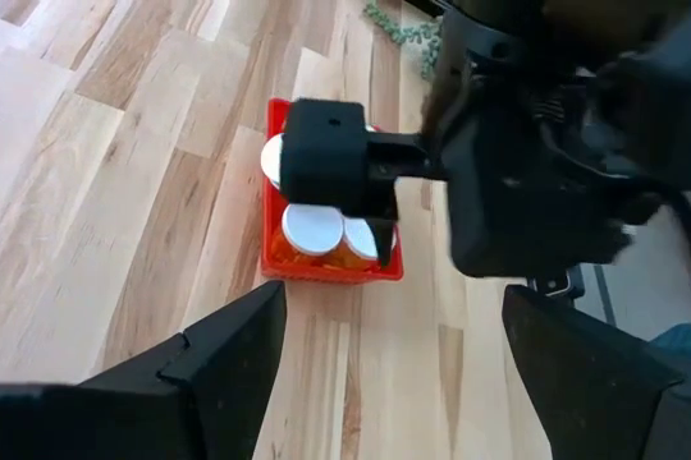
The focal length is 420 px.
Which side of the fingers is the white cap at pixel <311, 222> on, and how far over? Reply in plain English. -> About 4.8 cm left, I think.
What forward distance along the gripper's axis separates the fingertips from the white cap at pixel <311, 222>? Reply in plain English. -> 18.7 cm or so.
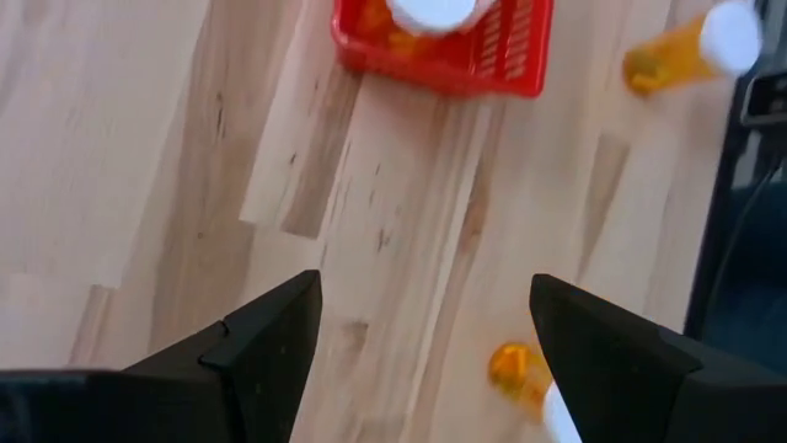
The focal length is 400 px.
Which side of the fingers is the white cap at pixel <731, 36> on, and how far over? Reply in plain English. -> About 19.7 cm right, I think.
What forward distance along the gripper's axis separates the fingertips from the white cap at pixel <731, 36>? Reply in plain English. -> 17.4 cm or so.
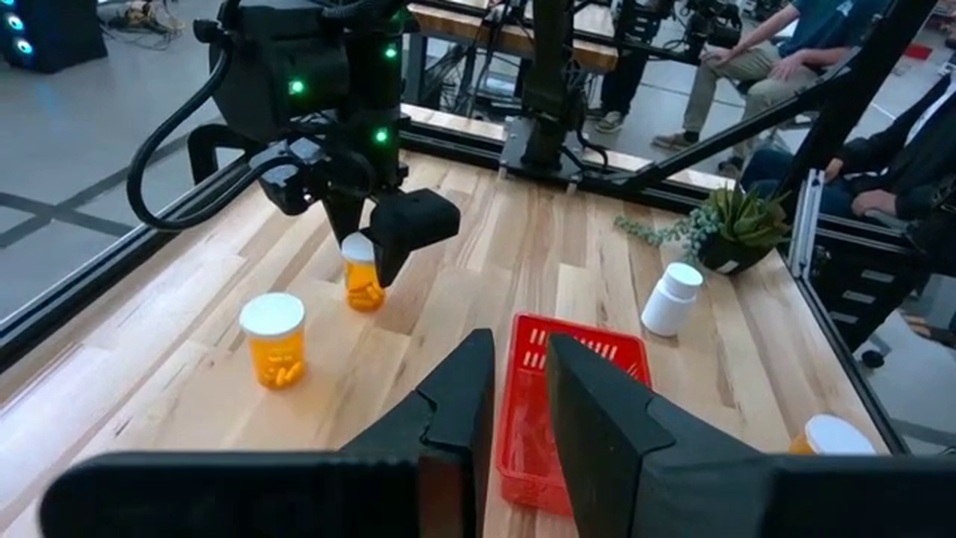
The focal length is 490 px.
Which side of the fingers is the pill bottle at pixel <274, 313> on, and how far over? Reply in plain English. -> About 16.4 cm left, I think.
What forward distance along the gripper's axis separates the fingertips from the pill bottle at pixel <274, 313>? Reply in plain English. -> 22.8 cm or so.
